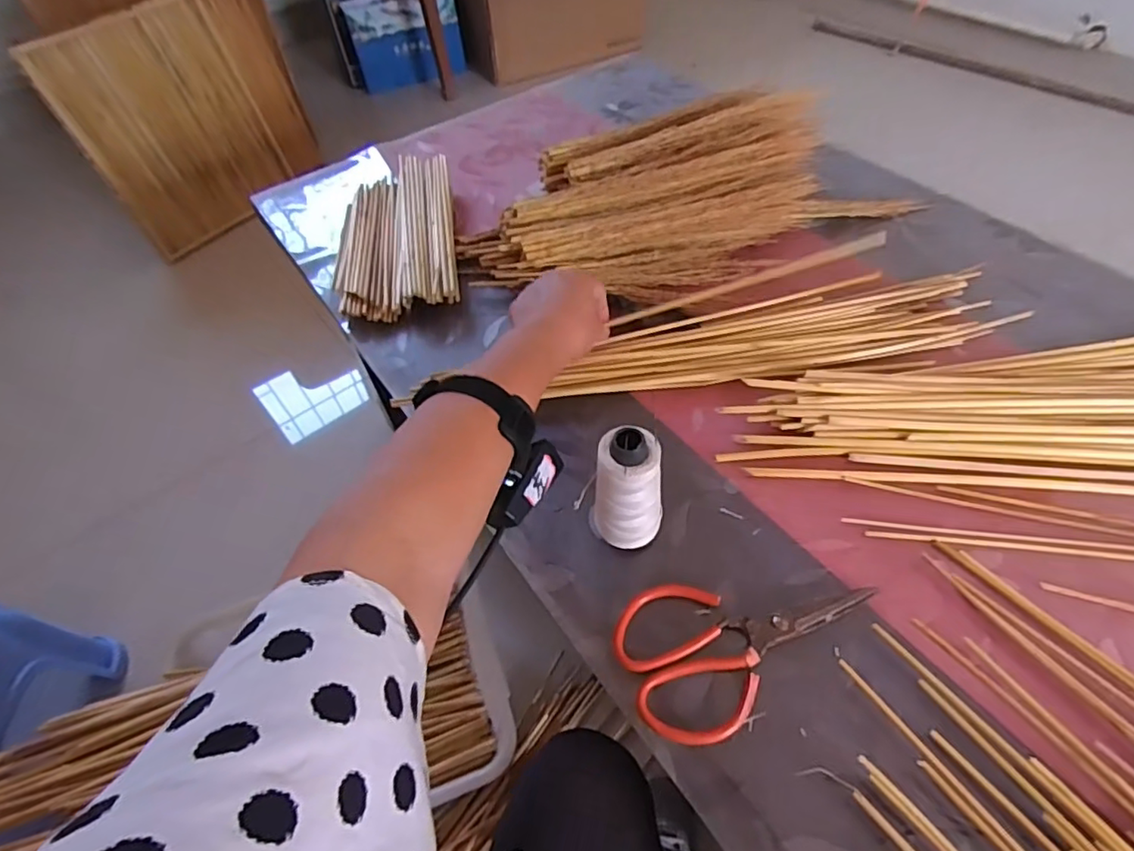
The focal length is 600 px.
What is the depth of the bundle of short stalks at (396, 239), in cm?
73.2
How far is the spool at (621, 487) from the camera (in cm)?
44.0
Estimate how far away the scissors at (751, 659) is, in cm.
43.1
